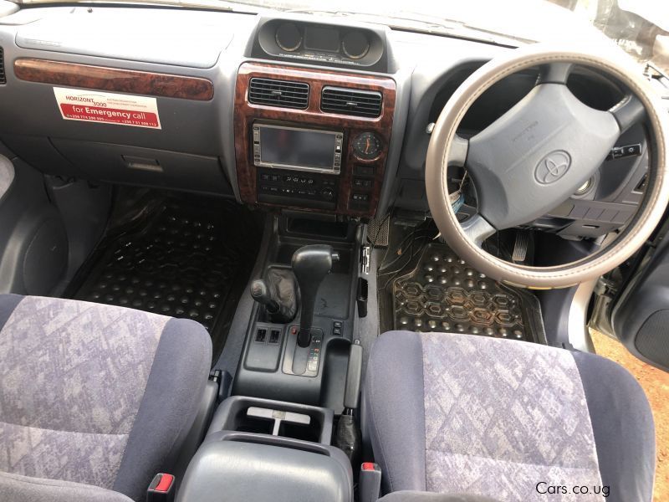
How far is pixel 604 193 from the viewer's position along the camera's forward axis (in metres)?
1.33

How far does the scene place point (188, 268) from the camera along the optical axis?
6.50 feet

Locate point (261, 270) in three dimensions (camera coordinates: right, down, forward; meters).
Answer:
(-0.28, 0.07, 1.78)

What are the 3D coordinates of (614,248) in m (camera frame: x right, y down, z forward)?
(0.62, 0.00, 1.04)

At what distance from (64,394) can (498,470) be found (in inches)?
38.5

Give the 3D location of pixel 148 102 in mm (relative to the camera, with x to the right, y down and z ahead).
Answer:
(-526, -419, 1322)

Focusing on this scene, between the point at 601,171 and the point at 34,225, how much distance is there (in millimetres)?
1896

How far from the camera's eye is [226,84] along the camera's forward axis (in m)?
1.27

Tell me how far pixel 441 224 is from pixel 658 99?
0.49 m

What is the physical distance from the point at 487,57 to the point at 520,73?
102mm

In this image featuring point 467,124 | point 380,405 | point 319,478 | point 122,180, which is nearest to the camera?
point 319,478

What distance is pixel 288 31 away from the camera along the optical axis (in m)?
1.26

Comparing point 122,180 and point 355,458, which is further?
point 122,180

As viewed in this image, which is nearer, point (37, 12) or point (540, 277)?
point (540, 277)

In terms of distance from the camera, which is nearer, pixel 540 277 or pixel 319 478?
pixel 319 478

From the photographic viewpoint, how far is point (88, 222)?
1.99 metres

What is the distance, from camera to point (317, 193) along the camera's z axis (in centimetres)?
146

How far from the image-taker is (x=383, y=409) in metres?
1.05

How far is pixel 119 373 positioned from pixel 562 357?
1.07 m

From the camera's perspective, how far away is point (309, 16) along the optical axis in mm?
1244

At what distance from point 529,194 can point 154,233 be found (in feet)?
5.31

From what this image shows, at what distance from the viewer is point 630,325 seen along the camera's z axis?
1.69 m

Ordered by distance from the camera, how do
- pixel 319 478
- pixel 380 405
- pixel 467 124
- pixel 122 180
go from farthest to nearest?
1. pixel 122 180
2. pixel 467 124
3. pixel 380 405
4. pixel 319 478
